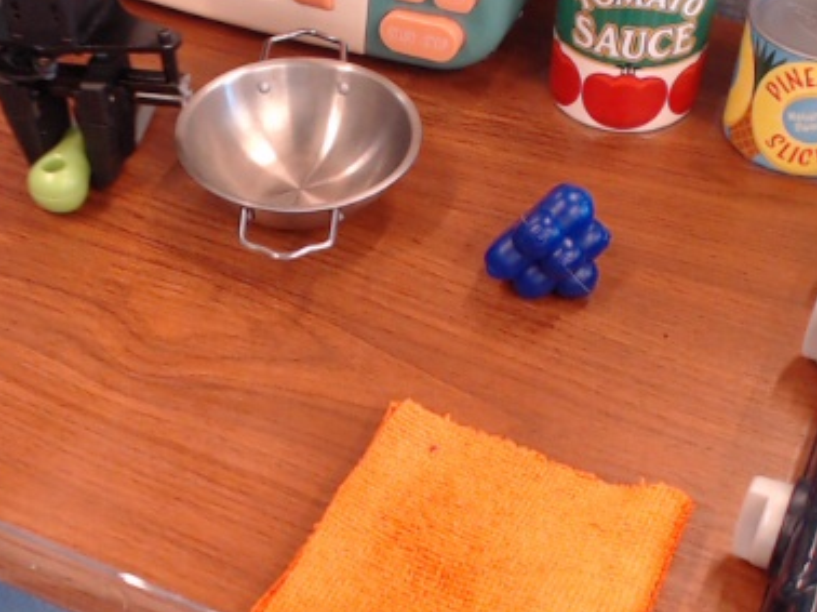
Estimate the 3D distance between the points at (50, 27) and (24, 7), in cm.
1.2
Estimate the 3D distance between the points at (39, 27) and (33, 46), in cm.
0.8
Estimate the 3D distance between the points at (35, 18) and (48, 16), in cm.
0.6
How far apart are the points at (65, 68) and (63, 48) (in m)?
0.022
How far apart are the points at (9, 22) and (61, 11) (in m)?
0.024
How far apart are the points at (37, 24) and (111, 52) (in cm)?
2.9
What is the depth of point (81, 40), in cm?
50.1
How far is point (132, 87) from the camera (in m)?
0.516
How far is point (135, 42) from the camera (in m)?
0.500
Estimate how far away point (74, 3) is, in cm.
49.1
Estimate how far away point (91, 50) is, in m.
0.501
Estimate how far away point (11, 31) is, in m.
0.502
